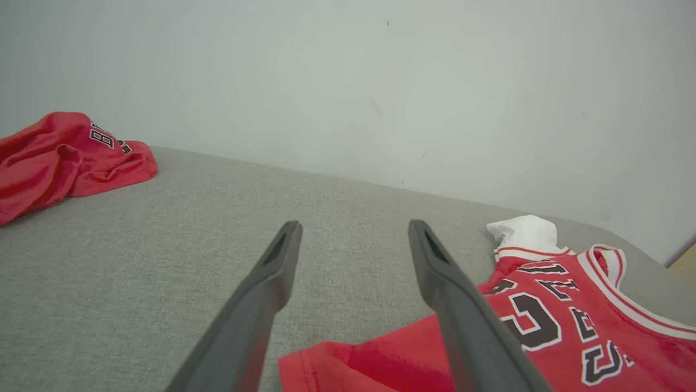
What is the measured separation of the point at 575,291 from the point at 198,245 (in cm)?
33.0

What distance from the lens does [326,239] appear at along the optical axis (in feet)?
0.855

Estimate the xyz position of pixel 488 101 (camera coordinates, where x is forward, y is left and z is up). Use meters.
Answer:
(0.637, -0.335, 0.208)

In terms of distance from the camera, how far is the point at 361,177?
2.309ft

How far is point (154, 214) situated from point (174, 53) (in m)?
0.440

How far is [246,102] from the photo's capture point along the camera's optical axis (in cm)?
58.4

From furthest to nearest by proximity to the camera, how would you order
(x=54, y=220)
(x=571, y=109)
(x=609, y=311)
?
(x=571, y=109) → (x=609, y=311) → (x=54, y=220)

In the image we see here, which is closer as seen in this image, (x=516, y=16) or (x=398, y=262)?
(x=398, y=262)

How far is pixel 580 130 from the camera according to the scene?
699 millimetres

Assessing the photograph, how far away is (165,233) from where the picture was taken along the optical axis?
0.224 metres

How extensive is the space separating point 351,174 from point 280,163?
0.592 ft

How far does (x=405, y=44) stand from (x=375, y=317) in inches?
21.45

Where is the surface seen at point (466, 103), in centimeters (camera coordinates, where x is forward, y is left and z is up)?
(63.5, -28.2, 20.1)

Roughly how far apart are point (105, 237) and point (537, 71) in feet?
2.667

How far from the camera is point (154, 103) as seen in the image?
56.5 centimetres

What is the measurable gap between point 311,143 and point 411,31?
32.1 cm

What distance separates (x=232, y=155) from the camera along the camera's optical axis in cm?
64.2

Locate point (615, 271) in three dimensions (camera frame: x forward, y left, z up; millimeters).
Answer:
(282, -294, -91)

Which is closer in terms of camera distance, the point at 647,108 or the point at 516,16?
the point at 516,16

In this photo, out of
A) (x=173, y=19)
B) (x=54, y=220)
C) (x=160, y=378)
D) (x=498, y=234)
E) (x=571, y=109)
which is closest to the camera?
(x=160, y=378)

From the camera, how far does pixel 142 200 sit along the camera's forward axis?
255 millimetres

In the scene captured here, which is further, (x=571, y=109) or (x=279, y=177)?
(x=571, y=109)

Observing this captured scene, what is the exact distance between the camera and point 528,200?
0.807 m
